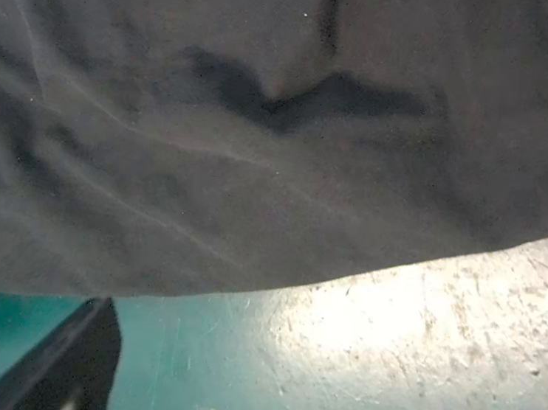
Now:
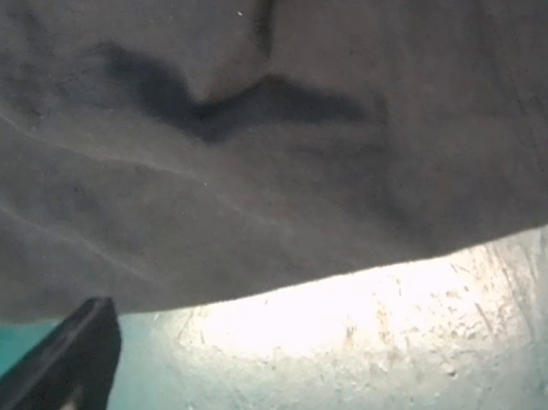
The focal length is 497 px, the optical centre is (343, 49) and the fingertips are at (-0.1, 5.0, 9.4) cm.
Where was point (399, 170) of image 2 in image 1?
[459, 162]
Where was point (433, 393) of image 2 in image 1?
[517, 392]
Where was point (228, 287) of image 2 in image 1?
[301, 273]
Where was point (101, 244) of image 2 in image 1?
[189, 228]
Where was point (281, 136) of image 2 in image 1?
[346, 129]
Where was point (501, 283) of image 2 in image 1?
out of view
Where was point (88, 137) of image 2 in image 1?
[177, 130]
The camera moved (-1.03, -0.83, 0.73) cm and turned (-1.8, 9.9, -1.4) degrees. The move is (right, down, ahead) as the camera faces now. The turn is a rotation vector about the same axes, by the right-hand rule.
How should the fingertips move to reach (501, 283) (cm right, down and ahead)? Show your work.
Same point in image 1: out of view, so can't triangulate
Estimated depth ≈ 19.8 cm
Right of the camera ≈ 6.3 cm
Down from the camera ≈ 8.8 cm
Offset = (right, down, depth) - fingertips = (6.3, 8.8, 19.8) - (-0.1, 5.0, 9.4) = (6.4, 3.8, 10.4) cm
Would closing now pinch that exact spot? no
